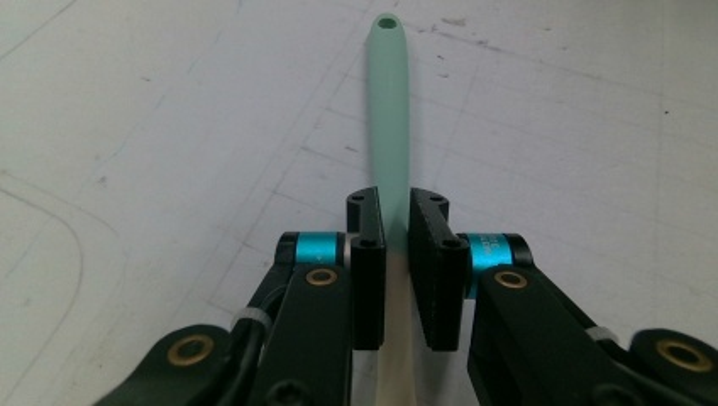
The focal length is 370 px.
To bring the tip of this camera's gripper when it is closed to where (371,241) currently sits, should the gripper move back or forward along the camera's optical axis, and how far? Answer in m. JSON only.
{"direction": "back", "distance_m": 0.039}

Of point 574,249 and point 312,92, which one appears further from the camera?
point 312,92

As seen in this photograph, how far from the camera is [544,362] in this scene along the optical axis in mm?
49

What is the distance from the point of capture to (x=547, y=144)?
13.4 centimetres

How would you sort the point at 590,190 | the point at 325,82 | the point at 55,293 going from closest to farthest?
1. the point at 55,293
2. the point at 590,190
3. the point at 325,82

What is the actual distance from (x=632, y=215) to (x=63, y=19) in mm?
240

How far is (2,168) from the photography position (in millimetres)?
125

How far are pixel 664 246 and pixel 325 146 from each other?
115 mm

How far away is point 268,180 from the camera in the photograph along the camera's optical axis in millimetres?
124

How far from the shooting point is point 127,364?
0.317 feet

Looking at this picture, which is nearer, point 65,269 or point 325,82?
point 65,269

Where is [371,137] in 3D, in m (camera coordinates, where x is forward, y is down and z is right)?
(0.128, -0.023, 0.004)

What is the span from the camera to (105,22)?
6.33 inches

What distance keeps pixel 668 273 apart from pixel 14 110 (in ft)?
0.76

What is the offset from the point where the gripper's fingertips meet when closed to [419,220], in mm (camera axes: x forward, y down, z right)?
(-27, -3, 4)

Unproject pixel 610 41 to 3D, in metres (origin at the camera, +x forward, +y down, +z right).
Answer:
(0.161, -0.072, 0.111)

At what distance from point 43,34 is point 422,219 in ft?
0.60

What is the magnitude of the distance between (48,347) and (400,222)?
0.330 ft

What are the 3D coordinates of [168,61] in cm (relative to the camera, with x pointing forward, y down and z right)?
(15.0, -5.8, -7.8)

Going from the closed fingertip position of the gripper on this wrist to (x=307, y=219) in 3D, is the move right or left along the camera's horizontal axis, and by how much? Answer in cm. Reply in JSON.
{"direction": "left", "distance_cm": 2.6}

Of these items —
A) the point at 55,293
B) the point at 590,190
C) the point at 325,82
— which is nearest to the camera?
the point at 55,293

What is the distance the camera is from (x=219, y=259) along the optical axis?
0.11 metres

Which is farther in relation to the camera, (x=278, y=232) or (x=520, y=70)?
(x=520, y=70)

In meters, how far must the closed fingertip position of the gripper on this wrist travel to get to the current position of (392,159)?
0.02

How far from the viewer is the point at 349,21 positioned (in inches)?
6.48

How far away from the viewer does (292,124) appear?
136 mm

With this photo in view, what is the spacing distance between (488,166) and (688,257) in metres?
0.07
